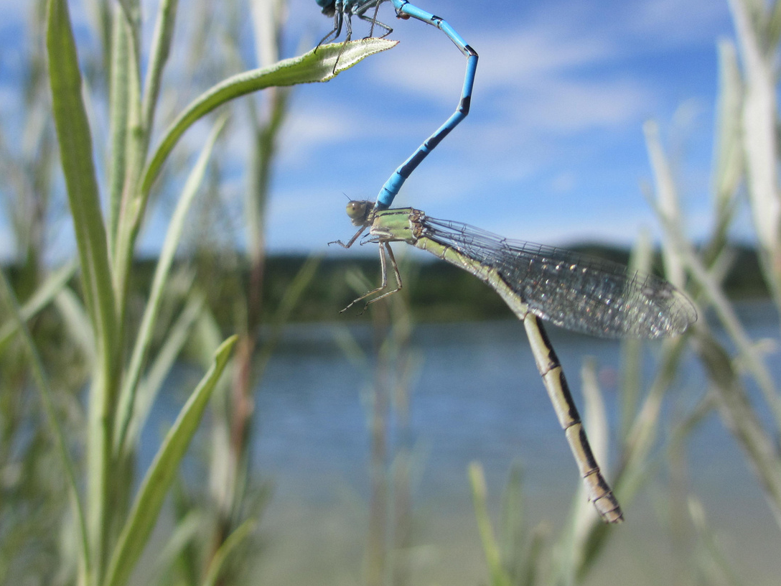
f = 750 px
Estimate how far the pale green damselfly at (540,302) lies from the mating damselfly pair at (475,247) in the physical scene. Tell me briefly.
Straight-line distance, the mating damselfly pair at (475,247) to the pale green damselfly at (540,302): 0.3 inches.
